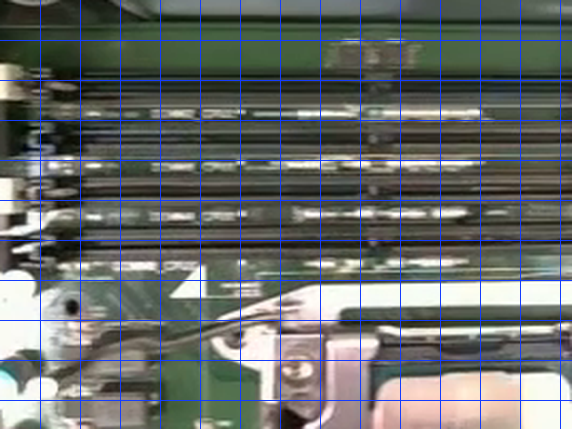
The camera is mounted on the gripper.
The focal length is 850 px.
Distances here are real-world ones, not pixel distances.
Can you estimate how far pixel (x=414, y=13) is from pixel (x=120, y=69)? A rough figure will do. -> 6 cm
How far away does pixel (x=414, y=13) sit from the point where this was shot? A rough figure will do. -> About 16 cm from the camera.
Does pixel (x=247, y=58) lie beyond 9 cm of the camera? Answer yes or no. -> Yes.
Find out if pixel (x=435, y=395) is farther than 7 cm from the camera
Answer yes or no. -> Yes.
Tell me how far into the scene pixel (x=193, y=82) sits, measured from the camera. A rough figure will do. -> Around 17 cm.
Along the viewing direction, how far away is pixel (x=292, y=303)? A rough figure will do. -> I'd estimate 17 cm.
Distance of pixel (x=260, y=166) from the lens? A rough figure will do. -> Approximately 17 cm.
